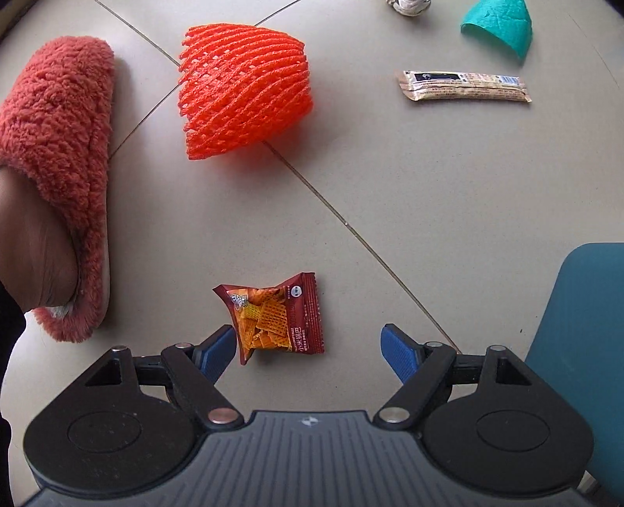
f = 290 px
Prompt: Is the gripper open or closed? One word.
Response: Open

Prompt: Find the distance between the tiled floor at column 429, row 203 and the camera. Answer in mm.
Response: 218 mm.

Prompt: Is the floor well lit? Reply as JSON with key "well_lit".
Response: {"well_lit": true}

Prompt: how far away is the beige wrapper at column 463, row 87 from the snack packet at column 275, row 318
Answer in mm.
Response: 253 mm.

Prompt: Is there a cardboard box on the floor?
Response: No, there is no cardboard box on the floor.

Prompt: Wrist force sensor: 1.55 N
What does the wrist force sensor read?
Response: 1.55 N

